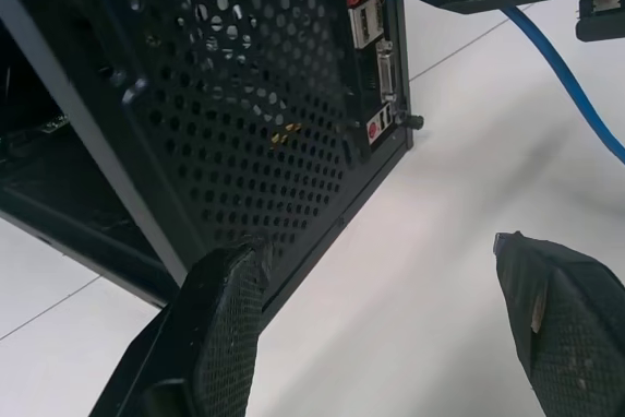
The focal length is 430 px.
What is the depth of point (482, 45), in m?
0.403
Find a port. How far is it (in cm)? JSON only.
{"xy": [367, 16], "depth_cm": 22.5}
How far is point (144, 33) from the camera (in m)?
0.127
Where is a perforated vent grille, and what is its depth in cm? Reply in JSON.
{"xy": [241, 105], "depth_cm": 16.9}
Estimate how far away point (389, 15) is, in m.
0.243
